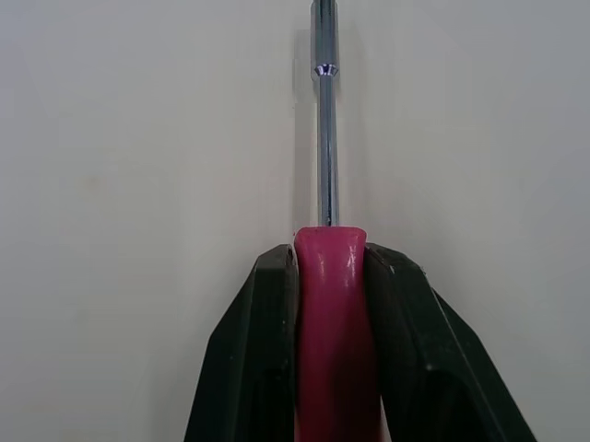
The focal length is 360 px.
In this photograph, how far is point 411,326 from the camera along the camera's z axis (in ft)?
0.205

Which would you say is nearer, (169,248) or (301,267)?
(301,267)

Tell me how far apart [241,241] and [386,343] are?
58 mm

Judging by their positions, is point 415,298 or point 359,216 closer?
point 415,298

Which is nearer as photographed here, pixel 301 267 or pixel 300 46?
pixel 301 267

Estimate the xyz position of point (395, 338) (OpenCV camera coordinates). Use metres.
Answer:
(0.018, 0.022, 0.067)

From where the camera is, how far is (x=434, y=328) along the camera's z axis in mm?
62

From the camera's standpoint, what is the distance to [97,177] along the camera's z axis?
12.2cm

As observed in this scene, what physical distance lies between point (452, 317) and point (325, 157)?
0.060 metres

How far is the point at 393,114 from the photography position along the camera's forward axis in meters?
0.132

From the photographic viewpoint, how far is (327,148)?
11.0 centimetres

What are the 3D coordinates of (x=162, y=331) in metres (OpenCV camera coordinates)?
(-0.038, 0.031, 0.103)

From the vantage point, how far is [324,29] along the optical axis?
0.392 feet

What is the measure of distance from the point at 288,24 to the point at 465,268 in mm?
116

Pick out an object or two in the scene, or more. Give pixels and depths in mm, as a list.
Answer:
- screwdriver (324, 139): 111 mm

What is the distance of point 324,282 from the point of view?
0.276 feet

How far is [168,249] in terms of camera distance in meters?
0.112

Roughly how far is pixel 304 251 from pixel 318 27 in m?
0.079
